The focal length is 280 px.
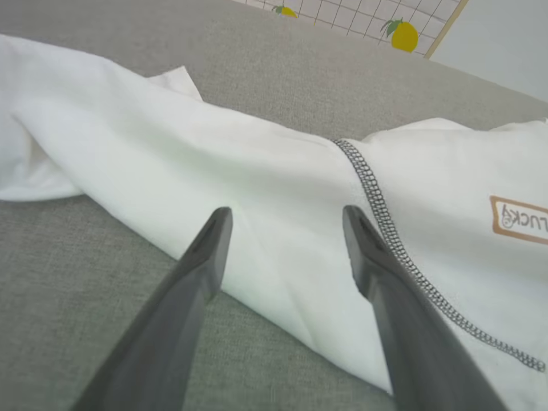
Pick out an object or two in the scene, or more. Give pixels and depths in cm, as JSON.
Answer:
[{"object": "sleeve", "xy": [151, 154], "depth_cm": 14.5}]

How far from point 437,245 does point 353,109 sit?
0.420 feet

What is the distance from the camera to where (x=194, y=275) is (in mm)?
79

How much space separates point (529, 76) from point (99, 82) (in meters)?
1.45

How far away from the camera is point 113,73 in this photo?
141mm

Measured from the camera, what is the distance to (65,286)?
122 mm

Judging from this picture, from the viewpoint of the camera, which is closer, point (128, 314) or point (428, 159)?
point (128, 314)

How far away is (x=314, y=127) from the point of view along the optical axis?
0.21 m

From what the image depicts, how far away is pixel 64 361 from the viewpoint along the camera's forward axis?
11.0 centimetres

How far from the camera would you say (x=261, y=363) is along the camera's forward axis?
126 millimetres

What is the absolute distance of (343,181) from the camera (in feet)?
0.46

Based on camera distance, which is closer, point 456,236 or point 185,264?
point 185,264

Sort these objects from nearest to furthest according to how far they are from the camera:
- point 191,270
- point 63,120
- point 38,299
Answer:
point 191,270 < point 38,299 < point 63,120

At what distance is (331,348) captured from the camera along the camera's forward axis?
129mm

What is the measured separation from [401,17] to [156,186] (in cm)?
88.4

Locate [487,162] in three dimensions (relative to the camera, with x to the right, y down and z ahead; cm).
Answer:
(12.6, -2.5, 16.0)

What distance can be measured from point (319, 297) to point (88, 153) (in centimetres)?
13.6

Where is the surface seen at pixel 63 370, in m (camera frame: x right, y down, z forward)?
(-0.083, 0.065, 0.109)
